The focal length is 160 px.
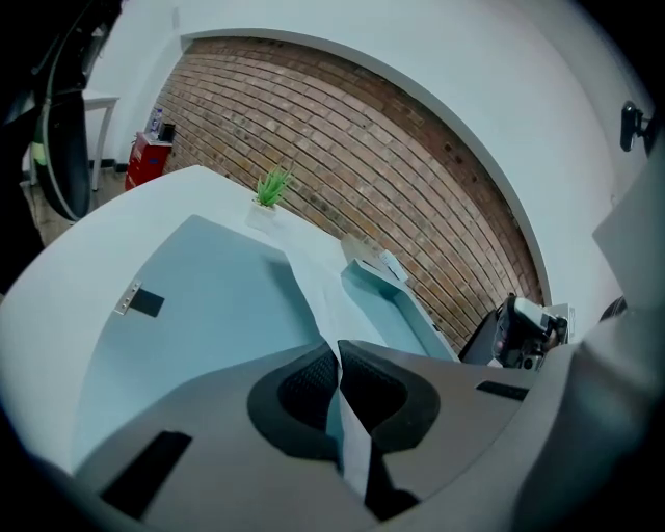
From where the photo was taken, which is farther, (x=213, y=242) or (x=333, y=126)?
(x=333, y=126)

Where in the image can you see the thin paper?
[318,302]

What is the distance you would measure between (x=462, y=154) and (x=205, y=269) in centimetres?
93.7

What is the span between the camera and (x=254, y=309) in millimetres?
152

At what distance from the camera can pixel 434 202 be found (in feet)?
1.95

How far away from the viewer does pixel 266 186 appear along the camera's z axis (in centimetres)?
24.6

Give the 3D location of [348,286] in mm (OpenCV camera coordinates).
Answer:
(32, 45, 325)

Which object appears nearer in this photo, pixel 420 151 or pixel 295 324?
pixel 295 324

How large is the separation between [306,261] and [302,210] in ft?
1.57

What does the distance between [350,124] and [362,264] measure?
0.63 meters

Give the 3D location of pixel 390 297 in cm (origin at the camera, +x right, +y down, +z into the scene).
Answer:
(15.1, 8.8, 40.1)

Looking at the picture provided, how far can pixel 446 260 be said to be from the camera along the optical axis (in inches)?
26.59

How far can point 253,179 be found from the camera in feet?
2.20

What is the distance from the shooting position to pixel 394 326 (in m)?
0.30

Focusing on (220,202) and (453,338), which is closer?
(220,202)

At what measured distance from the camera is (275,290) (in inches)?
7.55

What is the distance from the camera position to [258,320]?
0.14 meters

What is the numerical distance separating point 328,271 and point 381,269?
7.47 inches
